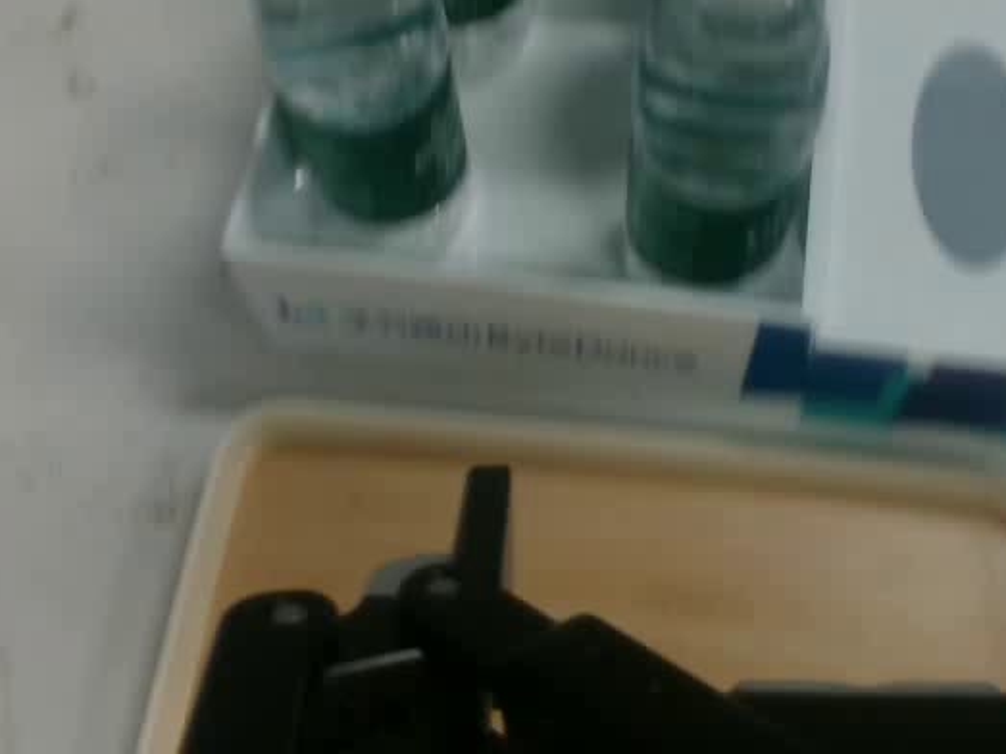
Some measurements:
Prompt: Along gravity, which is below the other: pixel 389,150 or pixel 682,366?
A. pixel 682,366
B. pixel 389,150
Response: A. pixel 682,366

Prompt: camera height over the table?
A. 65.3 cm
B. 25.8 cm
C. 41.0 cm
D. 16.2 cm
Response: C. 41.0 cm

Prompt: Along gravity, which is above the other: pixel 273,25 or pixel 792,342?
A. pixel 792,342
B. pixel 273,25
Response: B. pixel 273,25

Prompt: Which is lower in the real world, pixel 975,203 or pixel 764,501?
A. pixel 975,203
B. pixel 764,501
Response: B. pixel 764,501

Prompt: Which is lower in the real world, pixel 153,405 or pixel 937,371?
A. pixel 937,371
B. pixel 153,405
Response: B. pixel 153,405

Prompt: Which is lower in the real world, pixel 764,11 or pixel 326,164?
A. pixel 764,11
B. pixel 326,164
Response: B. pixel 326,164

